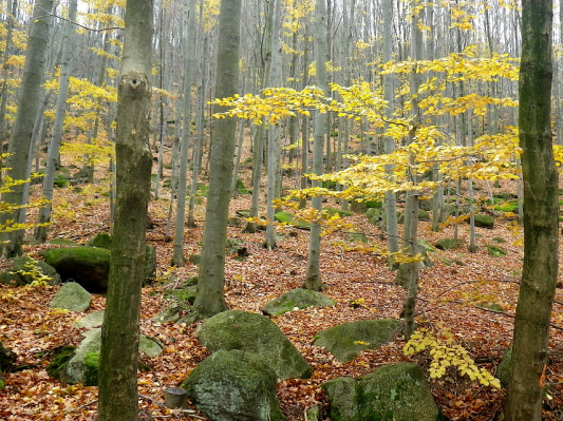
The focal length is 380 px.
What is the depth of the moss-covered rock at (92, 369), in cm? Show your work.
Endpoints: (92, 352), (90, 386)
True size ≈ 35.6 cm
Apparent size = √((92 - 90)² + (386 - 352)²) = 34 px
Distance = focal length · true size / apparent size = 380 · 35.6 / 34 = 397.9 cm
